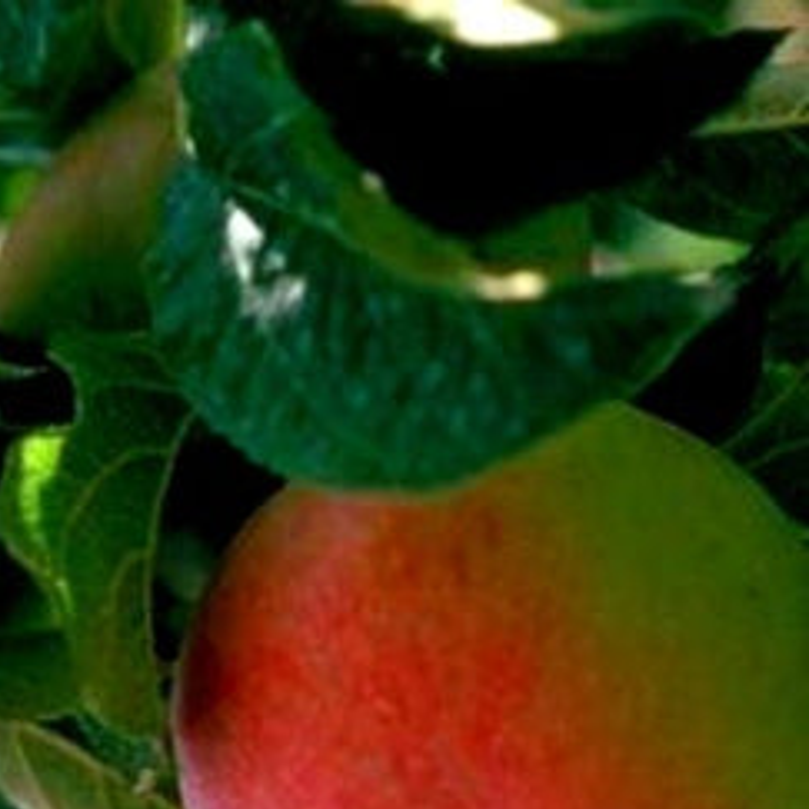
I'd like the distance from the camera to the leaf at (367, 307).
Answer:
64.1 cm
what is distance of the sunlit leaf at (101, 521) to the camera
Answer:
71.3 cm
Find the real distance, not the image one, between the leaf at (367, 307) and the sunlit leaf at (101, 521).
Answer:
7.9 cm
